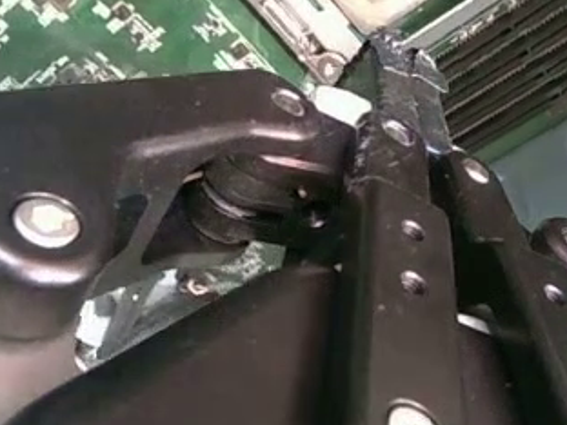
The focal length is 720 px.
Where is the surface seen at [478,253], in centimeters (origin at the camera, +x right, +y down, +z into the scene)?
(2.7, 0.6, 10.1)

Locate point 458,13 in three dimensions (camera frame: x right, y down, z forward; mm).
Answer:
(56, -64, 223)

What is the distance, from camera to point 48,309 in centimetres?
7.0

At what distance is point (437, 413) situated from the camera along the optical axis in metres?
0.068

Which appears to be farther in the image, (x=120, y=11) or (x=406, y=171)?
(x=120, y=11)

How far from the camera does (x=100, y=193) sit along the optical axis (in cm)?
7.8

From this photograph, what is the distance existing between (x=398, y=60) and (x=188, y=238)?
6.7 cm

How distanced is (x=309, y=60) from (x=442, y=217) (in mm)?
147

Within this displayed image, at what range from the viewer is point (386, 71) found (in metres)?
0.143

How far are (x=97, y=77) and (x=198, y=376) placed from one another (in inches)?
8.03

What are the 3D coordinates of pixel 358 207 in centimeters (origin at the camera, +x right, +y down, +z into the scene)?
(1.0, -0.1, 9.5)

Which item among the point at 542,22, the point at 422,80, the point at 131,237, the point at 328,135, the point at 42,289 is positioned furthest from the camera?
the point at 542,22

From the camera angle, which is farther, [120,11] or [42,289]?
[120,11]

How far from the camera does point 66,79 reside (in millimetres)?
257

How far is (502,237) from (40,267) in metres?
0.066

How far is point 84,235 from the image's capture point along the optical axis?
0.239 feet

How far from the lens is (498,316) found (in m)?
0.092

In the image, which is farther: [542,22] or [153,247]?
[542,22]

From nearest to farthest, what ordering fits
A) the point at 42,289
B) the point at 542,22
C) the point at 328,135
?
1. the point at 42,289
2. the point at 328,135
3. the point at 542,22

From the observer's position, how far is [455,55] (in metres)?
0.231

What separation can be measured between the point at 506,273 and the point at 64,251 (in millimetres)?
55

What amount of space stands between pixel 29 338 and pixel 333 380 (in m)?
0.029

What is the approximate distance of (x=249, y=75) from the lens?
0.364 ft
